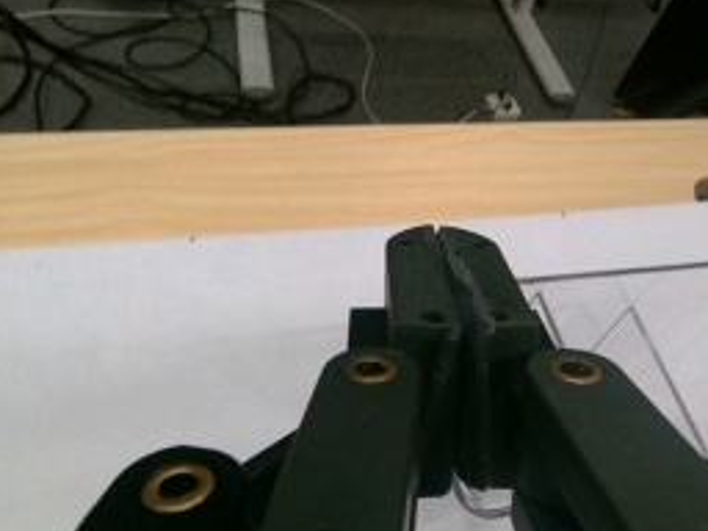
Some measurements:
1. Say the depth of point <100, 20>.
about 1.421 m
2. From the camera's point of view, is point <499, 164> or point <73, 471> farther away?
point <499, 164>
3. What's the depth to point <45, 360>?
about 0.244 m
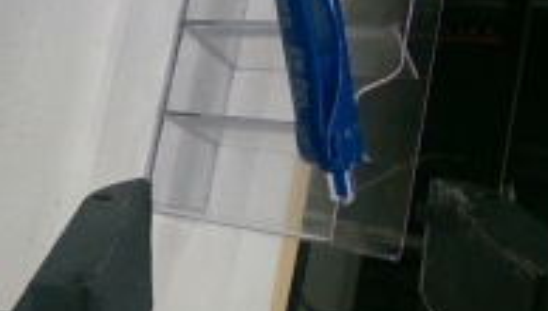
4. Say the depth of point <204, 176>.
about 0.250 m
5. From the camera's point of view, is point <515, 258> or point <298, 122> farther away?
point <298, 122>
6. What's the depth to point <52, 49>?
about 0.201 m
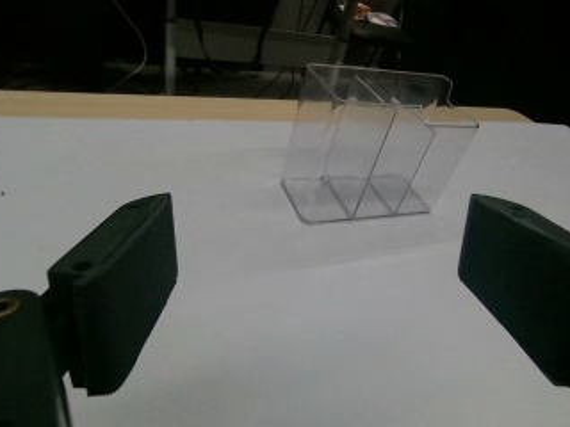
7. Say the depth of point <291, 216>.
about 0.302 m
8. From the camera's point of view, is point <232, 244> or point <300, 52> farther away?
point <300, 52>
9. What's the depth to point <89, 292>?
about 0.066 m
